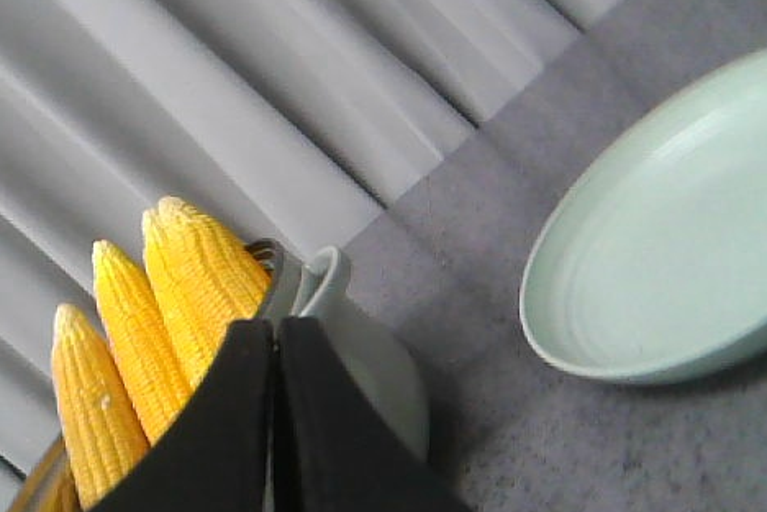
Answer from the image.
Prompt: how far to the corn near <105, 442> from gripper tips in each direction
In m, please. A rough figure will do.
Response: Looks like 0.10 meters to the left, 0.27 meters down and 0.31 meters forward.

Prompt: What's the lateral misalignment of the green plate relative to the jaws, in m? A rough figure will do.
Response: Probably 0.19 meters to the right.

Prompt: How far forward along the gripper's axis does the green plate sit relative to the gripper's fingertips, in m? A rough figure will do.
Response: 0.25 meters along the approach axis.

